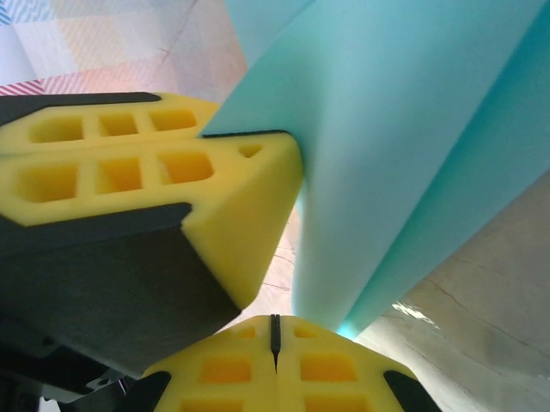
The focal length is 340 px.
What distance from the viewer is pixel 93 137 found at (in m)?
0.069

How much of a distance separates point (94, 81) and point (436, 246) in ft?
0.836

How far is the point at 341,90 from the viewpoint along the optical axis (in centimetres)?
6.2

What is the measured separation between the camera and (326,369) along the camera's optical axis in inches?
2.78

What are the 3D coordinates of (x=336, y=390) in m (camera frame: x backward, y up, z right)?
(-0.057, -0.031, 0.011)

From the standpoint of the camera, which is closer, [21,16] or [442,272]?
[442,272]

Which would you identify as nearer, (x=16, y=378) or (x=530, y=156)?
(x=530, y=156)

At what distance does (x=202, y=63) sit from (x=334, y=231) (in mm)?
72

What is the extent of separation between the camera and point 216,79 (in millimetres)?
108

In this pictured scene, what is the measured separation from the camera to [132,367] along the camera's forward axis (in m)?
0.075

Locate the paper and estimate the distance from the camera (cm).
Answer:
(404, 154), 5.9 cm

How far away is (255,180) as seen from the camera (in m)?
0.065

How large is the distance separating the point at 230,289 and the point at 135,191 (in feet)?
0.090

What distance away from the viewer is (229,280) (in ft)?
0.221

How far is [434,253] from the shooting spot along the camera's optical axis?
66 millimetres

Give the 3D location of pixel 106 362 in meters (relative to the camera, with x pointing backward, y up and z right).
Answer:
(-0.070, -0.033, -0.034)

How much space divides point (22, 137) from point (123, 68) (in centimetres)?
13.0
